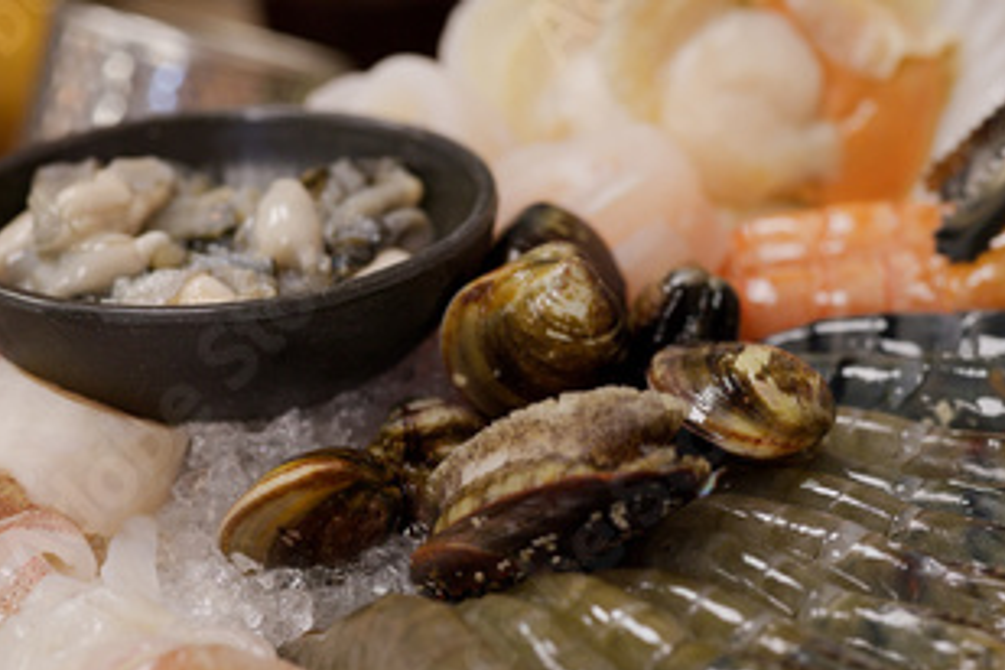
Question: is the mussel shell at (554, 489) thinner than 0.61 in across
Answer: nope

Question: Camera distance of the mussel shell at (554, 489)?
Answer: Around 10.9 in.

Question: how far the mussel shell at (554, 489) from the dark ceramic bowl at (235, 330)
Answer: 2.9 in

Question: How far away from the viewer does the bowl of shellfish at (216, 258) sit?
Answer: 13.1 in, roughly.

Question: What is the distance between the camera and the dark ceramic bowl at (235, 330)?
Answer: The depth is 12.1 in.

